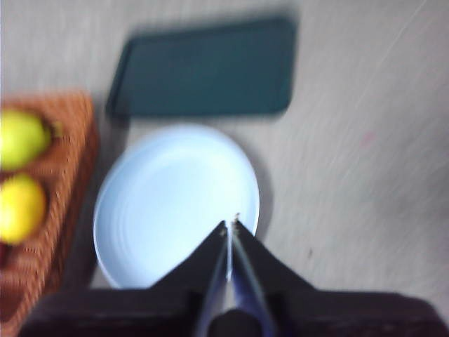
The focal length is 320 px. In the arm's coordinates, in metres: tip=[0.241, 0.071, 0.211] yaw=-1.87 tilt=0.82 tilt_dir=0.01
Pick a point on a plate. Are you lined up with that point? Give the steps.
Plate: at (172, 203)
Spot straight below the gripper: (296, 278)
Error right in the picture ≈ -0.138 m
Error up in the picture ≈ 0.084 m
Picture right, in the arm's axes = (cos(yaw), sin(yaw)) = (cos(-1.87), sin(-1.87)) = (-0.295, -0.956)
Picture up, in the arm's axes = (-sin(yaw), cos(yaw)) = (0.956, -0.295)
Move = error right · picture right + error up · picture up = -0.138 · (-0.295, -0.956) + 0.084 · (0.956, -0.295) = (0.121, 0.107) m
Goal = tip + move = (0.241, 0.071) + (0.121, 0.107) = (0.362, 0.178) m
Length of the move = √(0.121² + 0.107²) = 0.162 m
Lined up (within 0.02 m)? 0.162 ≥ 0.02, so no
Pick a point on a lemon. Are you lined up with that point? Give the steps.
Lemon: at (22, 208)
Spot straight below the gripper: (296, 278)
Error right in the picture ≈ -0.320 m
Error up in the picture ≈ 0.082 m
Picture right, in the arm's axes = (cos(yaw), sin(yaw)) = (cos(-1.87), sin(-1.87)) = (-0.295, -0.956)
Picture up, in the arm's axes = (-sin(yaw), cos(yaw)) = (0.956, -0.295)
Move = error right · picture right + error up · picture up = -0.320 · (-0.295, -0.956) + 0.082 · (0.956, -0.295) = (0.173, 0.282) m
Goal = tip + move = (0.241, 0.071) + (0.173, 0.282) = (0.414, 0.353) m
Length of the move = √(0.173² + 0.282²) = 0.331 m
Lined up (within 0.02 m)? 0.331 ≥ 0.02, so no
